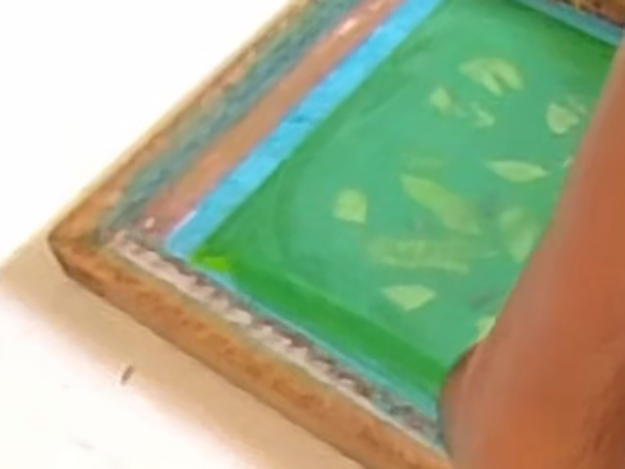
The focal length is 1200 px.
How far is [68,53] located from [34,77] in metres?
0.028

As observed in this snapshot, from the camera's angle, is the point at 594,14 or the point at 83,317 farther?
the point at 594,14

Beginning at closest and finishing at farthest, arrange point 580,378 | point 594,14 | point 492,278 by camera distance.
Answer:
1. point 580,378
2. point 492,278
3. point 594,14

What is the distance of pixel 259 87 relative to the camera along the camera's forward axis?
2.235 ft

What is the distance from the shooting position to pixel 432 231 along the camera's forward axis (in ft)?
2.149

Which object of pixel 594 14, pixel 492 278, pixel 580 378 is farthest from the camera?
pixel 594 14

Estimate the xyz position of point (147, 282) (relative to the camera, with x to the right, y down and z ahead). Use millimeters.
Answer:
(-82, 24, 622)

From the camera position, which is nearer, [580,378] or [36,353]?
[580,378]

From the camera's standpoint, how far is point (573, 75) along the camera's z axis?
0.700 meters

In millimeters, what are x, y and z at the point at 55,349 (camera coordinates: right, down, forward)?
(-132, 60, 645)

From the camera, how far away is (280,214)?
0.669 meters

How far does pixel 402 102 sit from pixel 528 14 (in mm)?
103

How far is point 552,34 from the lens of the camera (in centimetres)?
72.2

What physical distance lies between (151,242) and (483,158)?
19.0 centimetres

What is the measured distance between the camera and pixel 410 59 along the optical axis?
0.732 meters

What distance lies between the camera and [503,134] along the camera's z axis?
0.685 m

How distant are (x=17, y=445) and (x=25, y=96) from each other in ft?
0.813

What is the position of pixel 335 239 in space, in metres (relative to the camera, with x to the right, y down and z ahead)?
(0.013, 0.003, 0.656)

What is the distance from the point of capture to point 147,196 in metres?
0.651

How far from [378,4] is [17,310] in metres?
0.276

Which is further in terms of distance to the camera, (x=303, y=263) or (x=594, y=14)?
(x=594, y=14)

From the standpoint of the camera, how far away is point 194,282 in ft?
2.031

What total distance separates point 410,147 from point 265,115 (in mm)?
84
